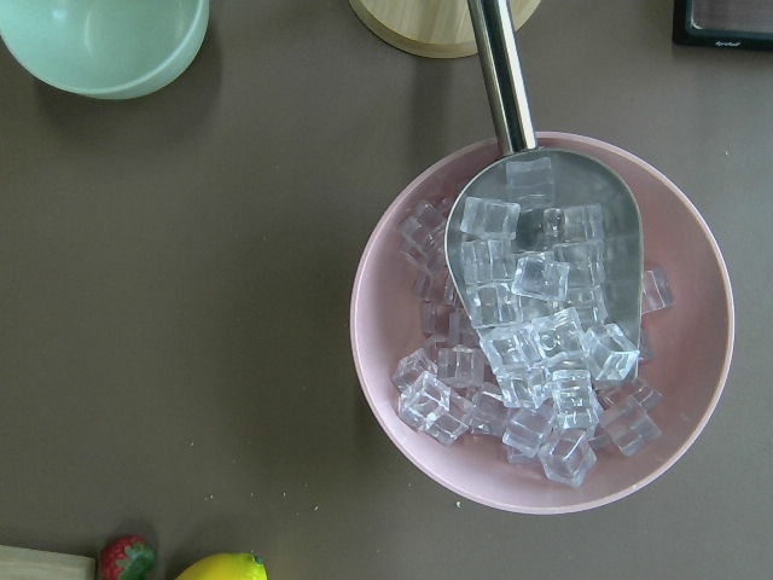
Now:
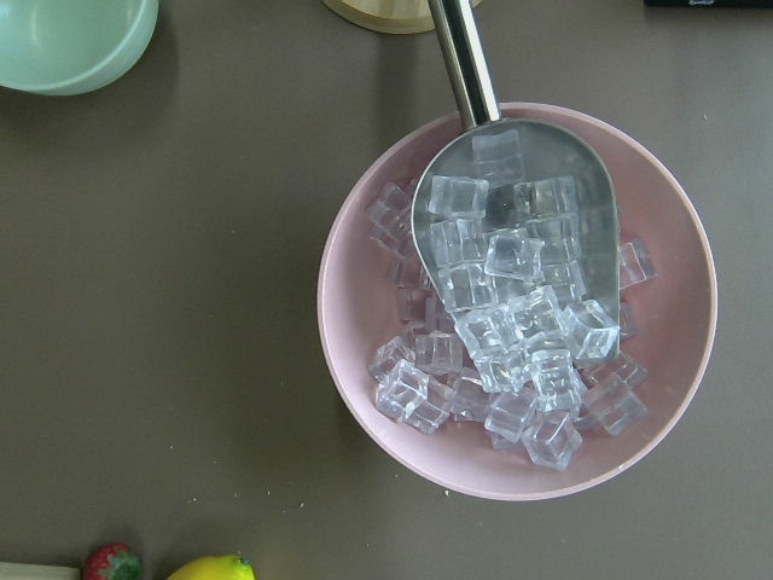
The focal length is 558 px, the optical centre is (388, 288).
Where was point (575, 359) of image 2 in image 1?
[594, 380]
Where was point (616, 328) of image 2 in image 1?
[636, 352]
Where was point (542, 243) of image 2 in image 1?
[568, 267]
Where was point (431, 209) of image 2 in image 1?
[463, 228]
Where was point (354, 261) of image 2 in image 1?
[384, 274]
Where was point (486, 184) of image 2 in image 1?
[517, 207]
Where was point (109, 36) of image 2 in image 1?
[157, 45]
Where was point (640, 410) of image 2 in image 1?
[654, 433]
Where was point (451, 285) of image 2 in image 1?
[478, 302]
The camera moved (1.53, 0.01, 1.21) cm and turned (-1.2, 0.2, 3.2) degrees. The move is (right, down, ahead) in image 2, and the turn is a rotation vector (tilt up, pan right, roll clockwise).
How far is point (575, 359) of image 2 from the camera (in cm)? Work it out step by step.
Match in image 1: (594, 380)
Lens distortion: small
With the camera's turn undone = (594, 380) rotated by (1.2, -0.2, -3.2) degrees = (596, 356)
Shift in x = 596 - 575 = 21 px
Pixels from centre = 596 - 388 = 208 px
Depth = (focal length * move right - pixels from centre * move ahead) / shift = (558 * 1.53 - 208 * 1.21) / 21 = (853.74 - 251.68) / 21 = 602.06 / 21 = 28.7 cm
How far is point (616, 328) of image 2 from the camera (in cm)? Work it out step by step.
Match in image 1: (636, 352)
Lens distortion: small
With the camera's turn undone = (636, 352) rotated by (1.2, -0.2, -3.2) degrees = (636, 326)
Shift in x = 636 - 616 = 20 px
Pixels from centre = 636 - 388 = 248 px
Depth = (focal length * move right - pixels from centre * move ahead) / shift = (558 * 1.53 - 248 * 1.21) / 20 = (853.74 - 300.08) / 20 = 553.66 / 20 = 27.7 cm
